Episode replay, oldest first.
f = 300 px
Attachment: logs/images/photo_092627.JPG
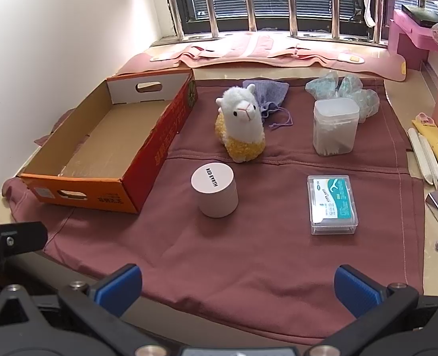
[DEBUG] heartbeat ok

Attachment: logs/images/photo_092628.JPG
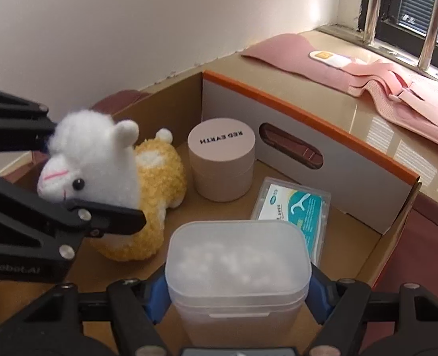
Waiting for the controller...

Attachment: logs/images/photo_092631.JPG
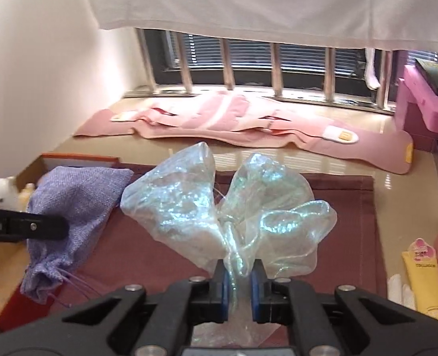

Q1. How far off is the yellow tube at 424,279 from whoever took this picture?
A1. roughly 26.7 cm

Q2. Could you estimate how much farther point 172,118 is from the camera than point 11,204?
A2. roughly 30.8 cm

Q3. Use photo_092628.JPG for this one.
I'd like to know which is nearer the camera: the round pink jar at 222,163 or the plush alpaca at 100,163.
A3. the plush alpaca

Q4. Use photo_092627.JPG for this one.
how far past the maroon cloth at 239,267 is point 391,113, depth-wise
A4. roughly 15.7 cm

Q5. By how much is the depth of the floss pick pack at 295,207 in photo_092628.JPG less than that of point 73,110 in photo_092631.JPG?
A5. 54.3 cm

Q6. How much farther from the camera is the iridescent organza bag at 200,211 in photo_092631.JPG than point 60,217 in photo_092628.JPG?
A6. 3.2 cm

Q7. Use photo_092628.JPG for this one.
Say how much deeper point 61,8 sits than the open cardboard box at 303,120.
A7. roughly 4.6 cm

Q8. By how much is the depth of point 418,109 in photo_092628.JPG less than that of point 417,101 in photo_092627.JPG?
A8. 17.5 cm

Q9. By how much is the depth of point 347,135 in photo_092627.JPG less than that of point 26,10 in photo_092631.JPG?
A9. 12.7 cm

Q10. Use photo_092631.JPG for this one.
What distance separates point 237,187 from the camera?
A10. roughly 16.1 cm

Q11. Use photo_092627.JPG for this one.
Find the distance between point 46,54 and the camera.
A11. roughly 60.3 cm

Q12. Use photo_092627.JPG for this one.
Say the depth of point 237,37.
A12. roughly 85.1 cm

